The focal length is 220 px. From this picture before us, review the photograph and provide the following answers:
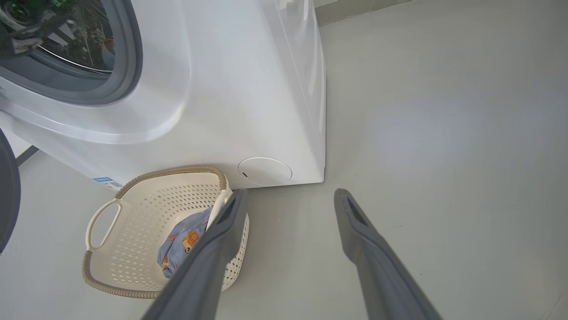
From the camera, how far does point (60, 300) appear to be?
0.495 m

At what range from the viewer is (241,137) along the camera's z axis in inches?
13.08

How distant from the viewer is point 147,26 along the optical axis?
0.225 metres

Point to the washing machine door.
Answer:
[9, 196]

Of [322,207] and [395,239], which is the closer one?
[395,239]

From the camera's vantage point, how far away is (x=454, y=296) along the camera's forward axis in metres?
0.280

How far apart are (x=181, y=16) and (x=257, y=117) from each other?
135 mm

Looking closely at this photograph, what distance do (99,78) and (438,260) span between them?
567 mm

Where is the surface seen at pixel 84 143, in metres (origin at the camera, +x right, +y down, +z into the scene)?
(-0.370, -0.030, 0.394)

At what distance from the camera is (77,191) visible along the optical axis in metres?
0.740

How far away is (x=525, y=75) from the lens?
0.434m

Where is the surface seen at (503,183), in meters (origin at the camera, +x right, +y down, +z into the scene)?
(0.345, 0.037, 0.336)

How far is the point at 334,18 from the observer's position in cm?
81.4

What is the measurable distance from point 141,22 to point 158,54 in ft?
0.119

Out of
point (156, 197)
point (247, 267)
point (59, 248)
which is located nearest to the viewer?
point (247, 267)

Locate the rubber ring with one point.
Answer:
[128,66]

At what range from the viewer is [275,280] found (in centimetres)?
36.6

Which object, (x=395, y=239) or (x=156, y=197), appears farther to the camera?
(x=156, y=197)

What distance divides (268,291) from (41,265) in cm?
71.3
